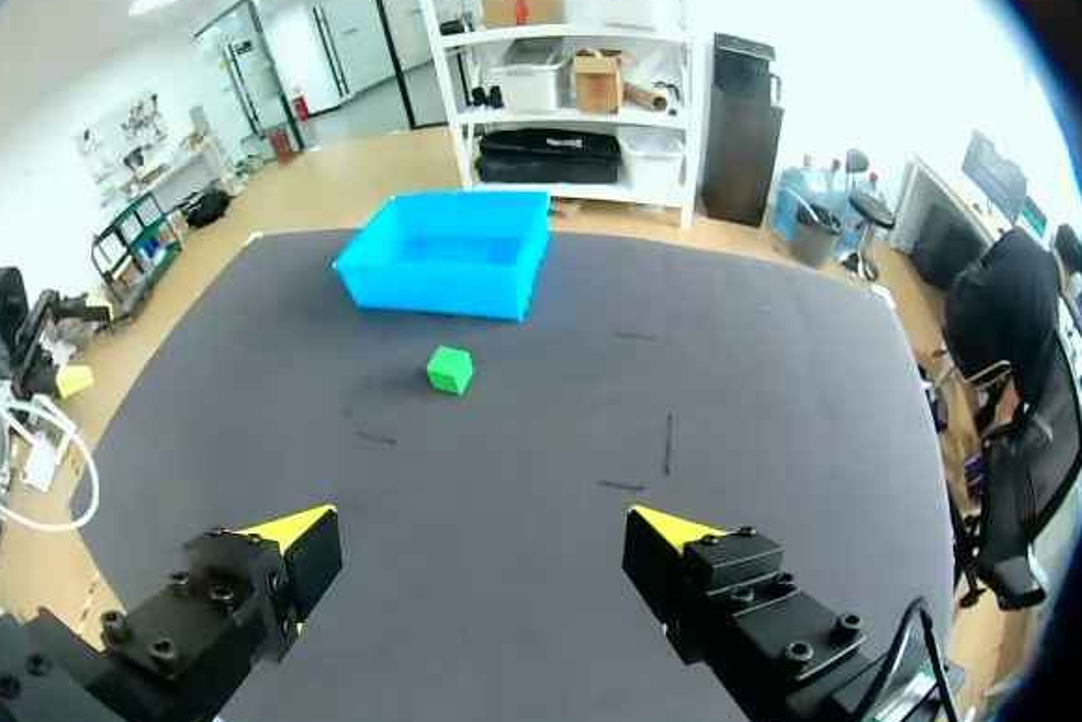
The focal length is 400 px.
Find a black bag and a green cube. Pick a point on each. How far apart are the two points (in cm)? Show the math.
Black bag: pixel (208, 204), depth ≈ 295.9 cm
Green cube: pixel (448, 370), depth ≈ 36.0 cm
Difference across the image ≈ 340.0 cm
Depth difference = 295.9 - 36.0 = 259.9 cm
Distance = sqrt(difference across the image^2 + depth difference^2) = sqrt(340.0^2 + 259.9^2) = 428.0 cm
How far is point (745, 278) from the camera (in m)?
0.417
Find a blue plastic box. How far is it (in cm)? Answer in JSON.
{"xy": [448, 250], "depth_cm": 52.1}
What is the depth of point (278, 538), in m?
0.078
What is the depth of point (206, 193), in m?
3.080
